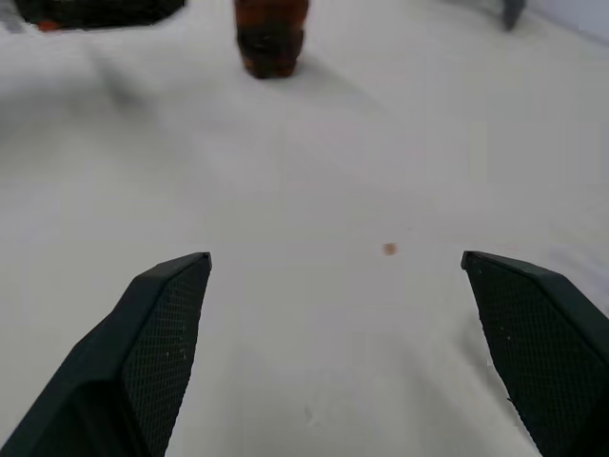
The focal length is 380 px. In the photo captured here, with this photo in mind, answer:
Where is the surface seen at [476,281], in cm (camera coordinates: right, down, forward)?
(4.6, 1.3, 9.8)

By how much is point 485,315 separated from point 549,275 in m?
0.021

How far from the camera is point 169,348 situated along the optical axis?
74 mm

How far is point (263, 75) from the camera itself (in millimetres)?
357

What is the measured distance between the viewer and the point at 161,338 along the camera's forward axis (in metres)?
0.070

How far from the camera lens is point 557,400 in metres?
0.067

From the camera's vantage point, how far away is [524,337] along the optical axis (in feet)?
0.249

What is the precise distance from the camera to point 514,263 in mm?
87

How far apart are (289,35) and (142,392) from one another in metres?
0.338

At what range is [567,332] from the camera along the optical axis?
6.5cm

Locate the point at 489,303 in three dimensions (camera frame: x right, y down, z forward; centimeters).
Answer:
(4.6, 1.8, 9.1)

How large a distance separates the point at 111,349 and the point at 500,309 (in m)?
0.081

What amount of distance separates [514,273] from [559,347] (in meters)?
0.018

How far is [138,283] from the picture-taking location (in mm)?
75

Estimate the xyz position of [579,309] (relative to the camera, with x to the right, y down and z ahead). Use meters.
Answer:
(0.050, 0.014, 0.067)

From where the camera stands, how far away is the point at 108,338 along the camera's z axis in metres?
0.061

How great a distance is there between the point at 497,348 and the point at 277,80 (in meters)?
0.332
